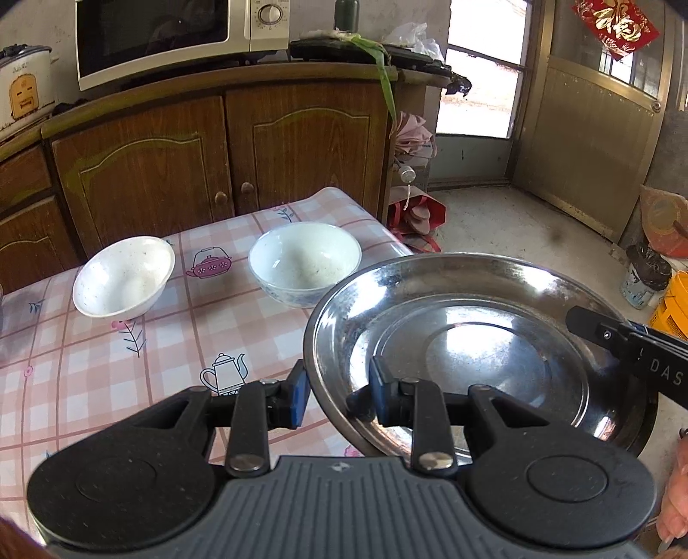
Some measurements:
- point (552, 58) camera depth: 1194 millimetres
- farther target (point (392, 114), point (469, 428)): point (392, 114)
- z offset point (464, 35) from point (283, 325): 800 millimetres
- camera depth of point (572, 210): 1611 millimetres
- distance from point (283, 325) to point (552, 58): 2106 millimetres
